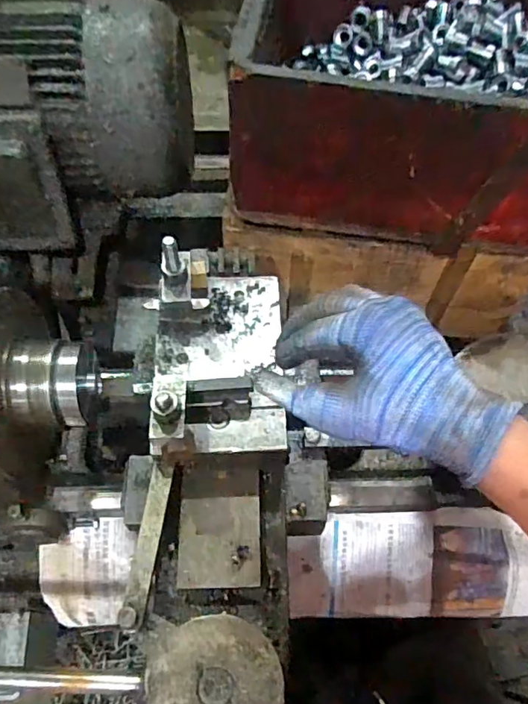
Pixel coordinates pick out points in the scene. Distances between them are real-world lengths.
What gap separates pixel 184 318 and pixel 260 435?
12.9 cm

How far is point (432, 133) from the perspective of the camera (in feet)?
1.589

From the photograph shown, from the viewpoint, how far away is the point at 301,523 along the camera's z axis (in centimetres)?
46.8

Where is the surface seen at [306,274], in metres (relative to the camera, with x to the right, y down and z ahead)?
(0.050, -0.087, 0.649)

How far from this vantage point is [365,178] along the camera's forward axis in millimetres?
530

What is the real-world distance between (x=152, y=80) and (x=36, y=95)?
0.116 meters

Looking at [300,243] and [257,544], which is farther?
[300,243]

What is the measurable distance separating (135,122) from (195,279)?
19.4cm

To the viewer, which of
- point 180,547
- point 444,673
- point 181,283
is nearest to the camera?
point 180,547

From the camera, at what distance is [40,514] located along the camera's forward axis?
464mm

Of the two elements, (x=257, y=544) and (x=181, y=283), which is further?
(x=181, y=283)

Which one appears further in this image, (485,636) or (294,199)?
(485,636)

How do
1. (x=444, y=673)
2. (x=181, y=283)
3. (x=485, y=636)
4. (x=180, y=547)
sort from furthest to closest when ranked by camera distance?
(x=485, y=636), (x=444, y=673), (x=181, y=283), (x=180, y=547)

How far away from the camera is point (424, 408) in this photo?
270mm

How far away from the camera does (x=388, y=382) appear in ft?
0.885

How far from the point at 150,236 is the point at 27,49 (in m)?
0.294

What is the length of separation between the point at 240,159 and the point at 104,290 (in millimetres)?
334

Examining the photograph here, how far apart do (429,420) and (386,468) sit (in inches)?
10.18

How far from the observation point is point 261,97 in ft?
1.571

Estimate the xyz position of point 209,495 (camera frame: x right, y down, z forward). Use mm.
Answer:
(-47, 126, 445)

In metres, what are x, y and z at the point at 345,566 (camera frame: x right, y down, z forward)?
(0.088, 0.231, 0.540)

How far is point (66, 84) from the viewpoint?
568 mm

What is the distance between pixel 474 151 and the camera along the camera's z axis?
49.0 cm
